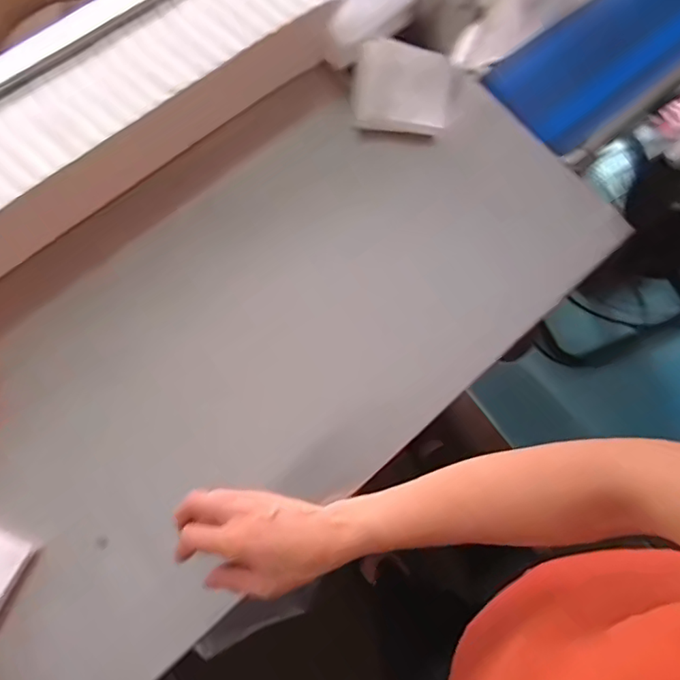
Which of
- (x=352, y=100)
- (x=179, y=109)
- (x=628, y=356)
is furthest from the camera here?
(x=628, y=356)

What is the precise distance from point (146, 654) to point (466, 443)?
91.8cm

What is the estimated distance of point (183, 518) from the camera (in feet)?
1.493

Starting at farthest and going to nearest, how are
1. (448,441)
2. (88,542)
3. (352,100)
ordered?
(448,441) > (352,100) > (88,542)

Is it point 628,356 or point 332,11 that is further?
point 628,356

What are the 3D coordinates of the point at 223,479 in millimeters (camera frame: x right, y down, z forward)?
(-125, 147, 555)

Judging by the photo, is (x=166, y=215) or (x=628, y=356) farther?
(x=628, y=356)

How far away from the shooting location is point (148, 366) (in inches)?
22.03

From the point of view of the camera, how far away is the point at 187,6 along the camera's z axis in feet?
1.680

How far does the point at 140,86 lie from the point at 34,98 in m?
0.097

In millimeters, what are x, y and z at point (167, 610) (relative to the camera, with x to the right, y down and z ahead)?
(-158, 246, 476)

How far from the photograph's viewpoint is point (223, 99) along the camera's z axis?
530 mm

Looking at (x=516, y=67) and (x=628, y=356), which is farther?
(x=628, y=356)

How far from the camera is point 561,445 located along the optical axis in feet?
1.265

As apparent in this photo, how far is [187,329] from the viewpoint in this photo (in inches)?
22.94

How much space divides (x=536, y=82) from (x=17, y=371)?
2.571 ft

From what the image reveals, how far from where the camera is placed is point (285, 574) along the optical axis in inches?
16.90

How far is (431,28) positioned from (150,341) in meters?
0.511

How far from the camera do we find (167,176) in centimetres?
55.7

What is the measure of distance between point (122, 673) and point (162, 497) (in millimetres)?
148

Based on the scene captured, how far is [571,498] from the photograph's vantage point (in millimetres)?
369

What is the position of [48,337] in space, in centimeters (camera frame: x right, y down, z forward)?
(-29.3, -0.3, 51.1)

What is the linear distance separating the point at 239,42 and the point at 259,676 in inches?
45.62
